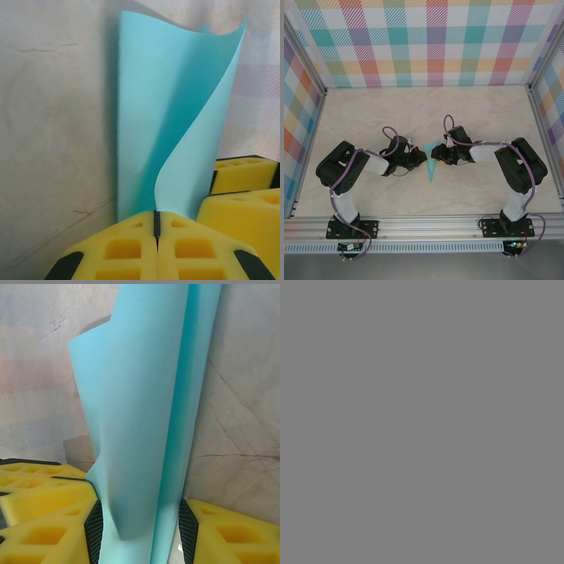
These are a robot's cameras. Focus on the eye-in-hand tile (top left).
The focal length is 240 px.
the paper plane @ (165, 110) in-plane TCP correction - 0.003 m to the right, 0.037 m up
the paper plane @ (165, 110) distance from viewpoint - 0.103 m
